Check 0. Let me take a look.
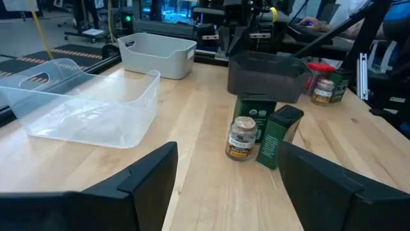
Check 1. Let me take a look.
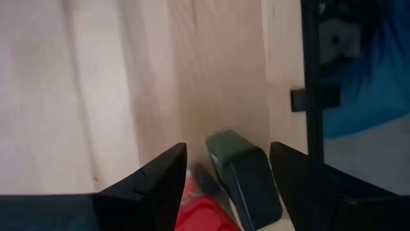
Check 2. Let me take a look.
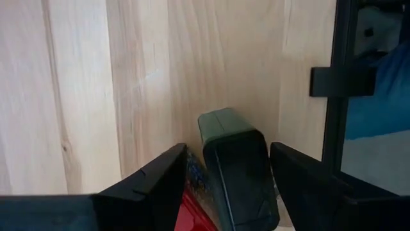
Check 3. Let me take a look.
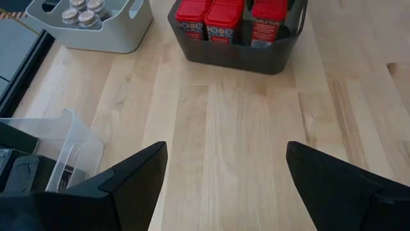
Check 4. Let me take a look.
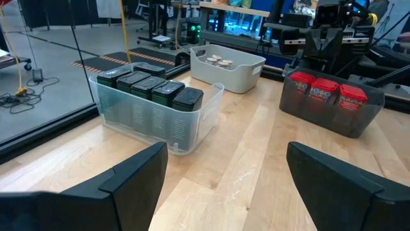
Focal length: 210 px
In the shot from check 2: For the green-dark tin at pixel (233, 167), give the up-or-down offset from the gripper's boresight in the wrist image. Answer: 0.1 centimeters down
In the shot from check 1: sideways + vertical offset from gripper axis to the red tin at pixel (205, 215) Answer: 1.1 centimeters left, 5.3 centimeters down
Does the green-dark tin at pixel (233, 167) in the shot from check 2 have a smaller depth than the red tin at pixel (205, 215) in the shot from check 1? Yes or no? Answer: Yes
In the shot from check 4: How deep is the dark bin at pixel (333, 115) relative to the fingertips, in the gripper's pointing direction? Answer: 31.1 centimeters
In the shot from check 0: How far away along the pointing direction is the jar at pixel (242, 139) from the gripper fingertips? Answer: 17.2 centimeters
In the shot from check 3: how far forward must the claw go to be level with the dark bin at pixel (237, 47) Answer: 23.0 centimeters
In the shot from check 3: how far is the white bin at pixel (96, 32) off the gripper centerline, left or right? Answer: 20.5 centimeters left
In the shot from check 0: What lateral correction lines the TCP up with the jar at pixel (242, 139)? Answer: 4.0 centimeters right
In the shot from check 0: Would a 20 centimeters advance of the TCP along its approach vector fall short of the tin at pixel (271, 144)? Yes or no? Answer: No
